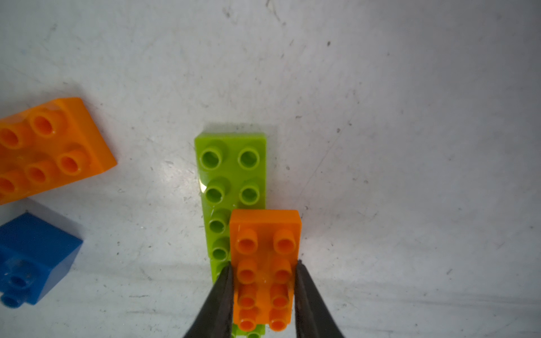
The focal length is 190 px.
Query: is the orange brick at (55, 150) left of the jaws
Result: Yes
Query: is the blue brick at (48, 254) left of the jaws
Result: Yes
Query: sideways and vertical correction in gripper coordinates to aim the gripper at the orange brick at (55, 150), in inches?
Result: 3.6 in left and 2.3 in up
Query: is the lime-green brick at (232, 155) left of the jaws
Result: Yes
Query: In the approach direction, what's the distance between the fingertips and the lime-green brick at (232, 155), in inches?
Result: About 0.6 in
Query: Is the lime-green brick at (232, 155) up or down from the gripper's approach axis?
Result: Up
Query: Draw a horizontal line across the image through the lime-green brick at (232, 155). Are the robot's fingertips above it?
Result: No
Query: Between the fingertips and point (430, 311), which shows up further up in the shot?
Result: The fingertips
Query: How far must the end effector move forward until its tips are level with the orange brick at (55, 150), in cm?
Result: About 1.4 cm
